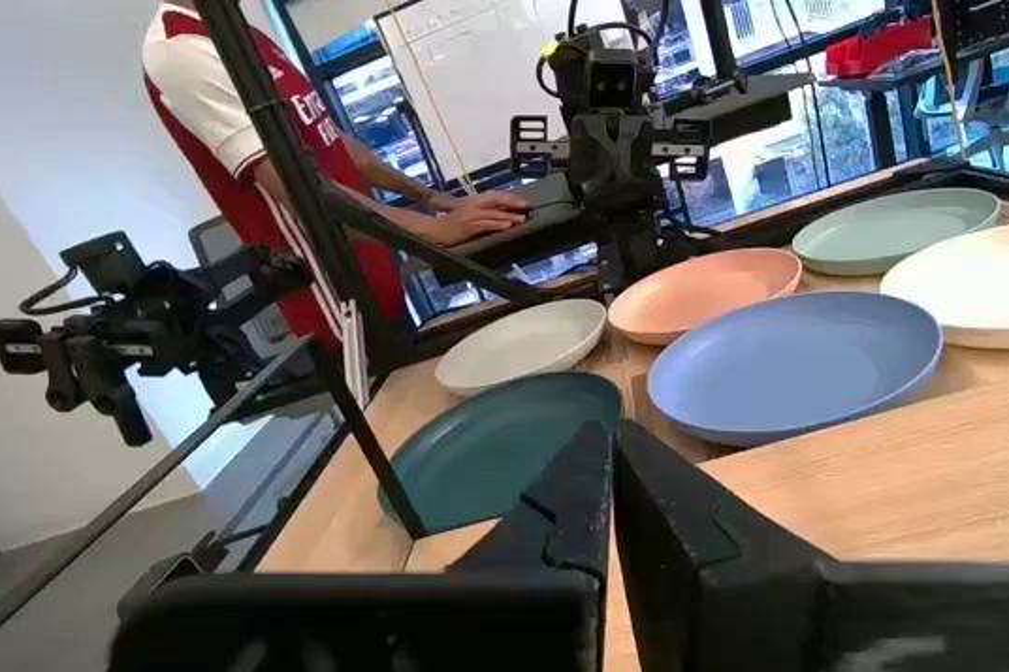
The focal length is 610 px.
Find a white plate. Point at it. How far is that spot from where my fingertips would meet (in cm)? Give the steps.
Where the fingertips would meet: at (611, 442), depth ≈ 10.9 cm
White plate: at (533, 341), depth ≈ 71.1 cm
Forward = object depth − fingertip depth = 71.1 − 10.9 = 60.2 cm
Right of the fingertips ≈ -3.2 cm
Down from the fingertips ≈ -1.5 cm
Distance = √(forward² + right² + down²) = √(60.2² + (-3.2)² + (-1.5)²) = 60.3 cm
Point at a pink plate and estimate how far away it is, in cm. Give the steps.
Location: (735, 279)
Opposite edges: (615, 327), (791, 254)
Size in the image = √((791 − 615)² + (327 − 254)²) = 191 px
True size ≈ 19.6 cm
Depth = focal length × true size / size in the image = 610 × 19.6 / 191 = 62.6 cm
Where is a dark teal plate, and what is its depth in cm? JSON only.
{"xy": [479, 452], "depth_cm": 50.9}
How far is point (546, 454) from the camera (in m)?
0.469
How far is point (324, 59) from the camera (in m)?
3.397
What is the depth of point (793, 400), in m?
0.420
